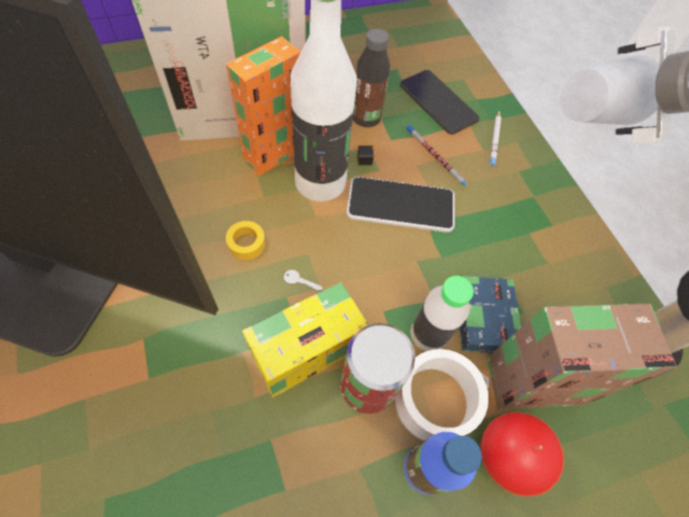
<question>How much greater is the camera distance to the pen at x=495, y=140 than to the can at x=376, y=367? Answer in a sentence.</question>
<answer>The distance from the camera to the pen at x=495, y=140 minus the distance to the can at x=376, y=367 comes out to 31.0 cm.</answer>
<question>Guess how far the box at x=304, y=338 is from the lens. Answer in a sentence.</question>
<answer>The box at x=304, y=338 appears at a camera distance of 48.9 cm.</answer>
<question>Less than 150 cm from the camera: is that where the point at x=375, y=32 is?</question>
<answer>Yes.</answer>
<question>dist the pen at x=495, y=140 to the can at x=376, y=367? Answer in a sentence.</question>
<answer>The vector from the pen at x=495, y=140 to the can at x=376, y=367 has a length of 47.7 cm.</answer>
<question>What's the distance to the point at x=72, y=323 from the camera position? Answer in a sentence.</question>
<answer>The scene depth at the point at x=72, y=323 is 54.6 cm.</answer>
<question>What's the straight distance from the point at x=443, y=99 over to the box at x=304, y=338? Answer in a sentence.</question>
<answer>distance from the point at x=443, y=99 to the box at x=304, y=338 is roughly 50.5 cm</answer>
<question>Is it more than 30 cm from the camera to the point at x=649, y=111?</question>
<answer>Yes.</answer>
